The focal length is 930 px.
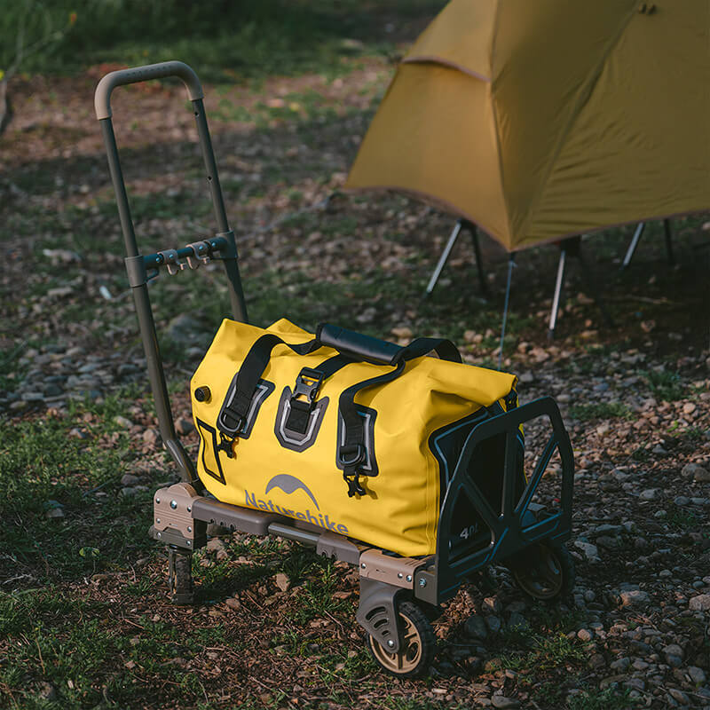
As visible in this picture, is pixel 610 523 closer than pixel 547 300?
Yes

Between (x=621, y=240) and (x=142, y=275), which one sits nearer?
(x=142, y=275)

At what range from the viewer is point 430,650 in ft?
10.3

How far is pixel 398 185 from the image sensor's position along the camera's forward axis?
6941 mm

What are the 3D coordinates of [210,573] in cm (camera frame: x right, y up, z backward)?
(-62, -94, -400)

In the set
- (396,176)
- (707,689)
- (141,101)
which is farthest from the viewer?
(141,101)

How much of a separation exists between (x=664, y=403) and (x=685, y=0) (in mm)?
2698

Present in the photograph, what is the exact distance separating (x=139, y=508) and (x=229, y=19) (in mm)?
13476

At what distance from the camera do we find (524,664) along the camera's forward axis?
3.34m

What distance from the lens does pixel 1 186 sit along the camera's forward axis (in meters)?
9.88

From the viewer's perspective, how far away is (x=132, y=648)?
347cm

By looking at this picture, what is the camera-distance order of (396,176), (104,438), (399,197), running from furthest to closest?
(399,197) > (396,176) > (104,438)

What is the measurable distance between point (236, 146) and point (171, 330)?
489cm

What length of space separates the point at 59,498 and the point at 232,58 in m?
11.5

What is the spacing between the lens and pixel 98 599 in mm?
3840

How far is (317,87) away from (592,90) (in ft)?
26.3

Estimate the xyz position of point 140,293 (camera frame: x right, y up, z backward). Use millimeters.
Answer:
(-846, 243, -3684)

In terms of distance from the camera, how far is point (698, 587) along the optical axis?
3.71m

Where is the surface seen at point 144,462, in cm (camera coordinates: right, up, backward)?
(-115, -59, -511)

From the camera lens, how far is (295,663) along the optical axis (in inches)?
135

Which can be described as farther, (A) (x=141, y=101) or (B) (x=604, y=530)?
(A) (x=141, y=101)

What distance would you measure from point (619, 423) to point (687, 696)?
90.2 inches

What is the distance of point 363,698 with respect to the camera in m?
3.22
